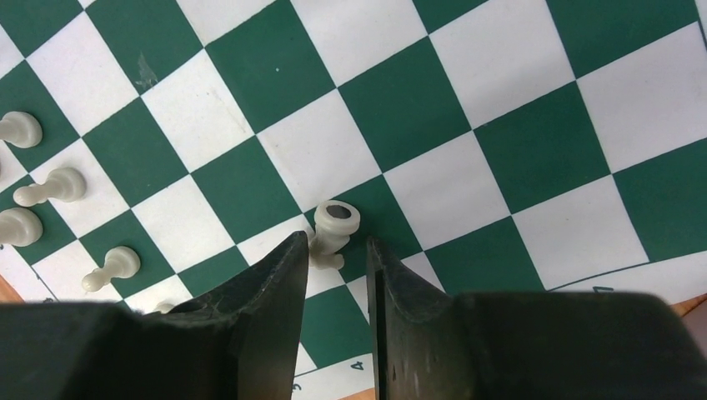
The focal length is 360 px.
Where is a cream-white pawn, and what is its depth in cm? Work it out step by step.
Pixel: (21, 129)
Edges: (21, 112), (21, 147)
Size in pixels = 147 - 112 = 35 px
Real size: about 1.5 cm
Distance = focal length * real size / size in pixels = 360 * 1.5 / 35 = 15.4 cm
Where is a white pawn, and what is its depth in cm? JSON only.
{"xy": [121, 266], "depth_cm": 16.6}
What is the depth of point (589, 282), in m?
0.14
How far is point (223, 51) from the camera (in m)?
0.14
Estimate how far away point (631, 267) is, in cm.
13.7
